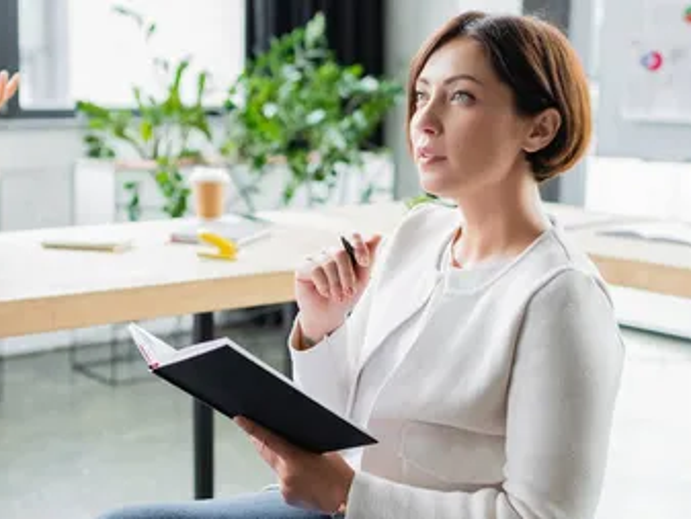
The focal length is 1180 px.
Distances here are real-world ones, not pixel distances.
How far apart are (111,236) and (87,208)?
1.97 m

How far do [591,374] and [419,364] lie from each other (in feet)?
0.65

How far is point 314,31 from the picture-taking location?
4440 millimetres

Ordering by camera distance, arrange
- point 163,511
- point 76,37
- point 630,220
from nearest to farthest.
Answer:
point 163,511 → point 630,220 → point 76,37

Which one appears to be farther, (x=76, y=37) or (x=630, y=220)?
(x=76, y=37)

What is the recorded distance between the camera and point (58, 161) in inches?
169

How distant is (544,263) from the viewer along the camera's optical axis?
1194 millimetres

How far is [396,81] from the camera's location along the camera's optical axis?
5208 mm

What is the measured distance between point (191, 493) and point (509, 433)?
1.85 meters

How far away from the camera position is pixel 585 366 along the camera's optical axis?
111cm

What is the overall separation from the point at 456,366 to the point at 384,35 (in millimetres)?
4326

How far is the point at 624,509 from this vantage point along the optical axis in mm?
2828

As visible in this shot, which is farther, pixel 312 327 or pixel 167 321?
pixel 167 321

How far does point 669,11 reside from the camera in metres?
4.55

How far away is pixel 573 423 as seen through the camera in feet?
3.59

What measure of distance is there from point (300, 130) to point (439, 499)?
3348 mm

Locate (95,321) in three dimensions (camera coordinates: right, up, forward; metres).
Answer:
(-0.38, -0.09, 1.80)

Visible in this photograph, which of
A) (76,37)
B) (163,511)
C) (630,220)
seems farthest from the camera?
(76,37)

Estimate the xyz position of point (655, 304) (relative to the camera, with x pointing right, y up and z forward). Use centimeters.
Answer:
(128, -19, 500)

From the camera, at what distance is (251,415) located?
1.18 m

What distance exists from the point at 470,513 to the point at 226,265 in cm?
101

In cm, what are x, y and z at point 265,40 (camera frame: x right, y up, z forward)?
(-33, 91, 488)
